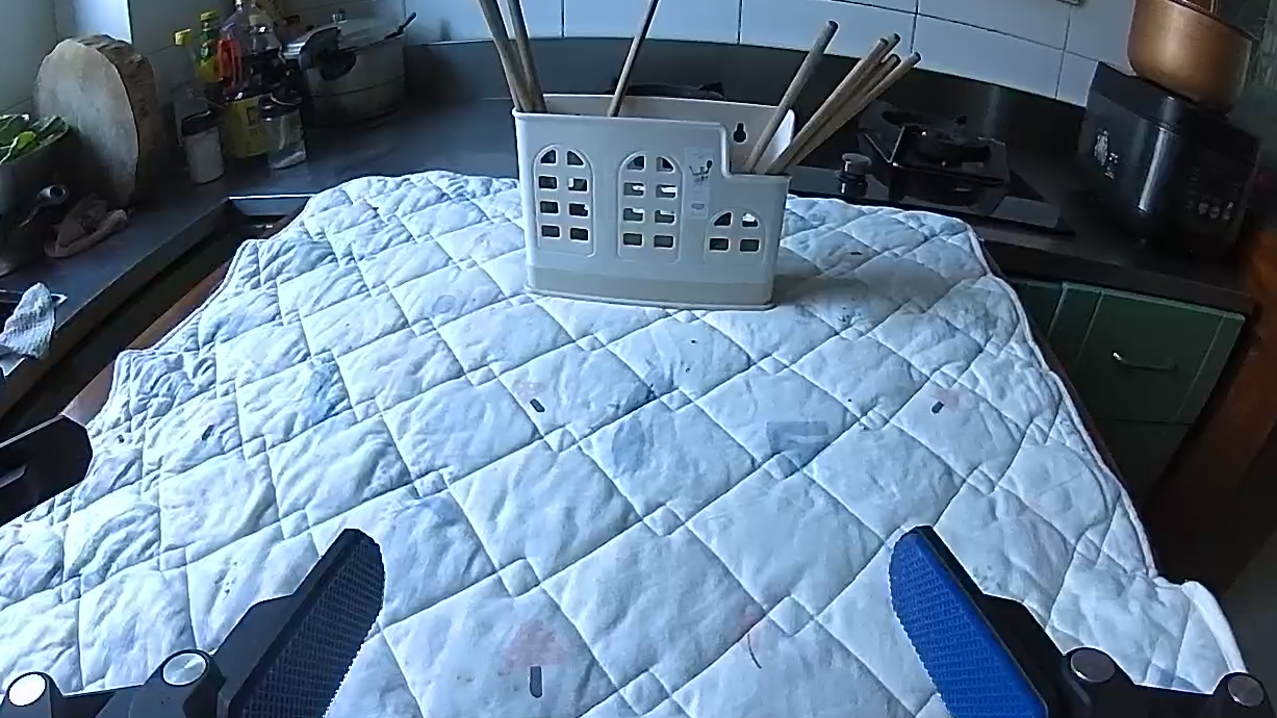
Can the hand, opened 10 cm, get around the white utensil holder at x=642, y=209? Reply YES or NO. NO
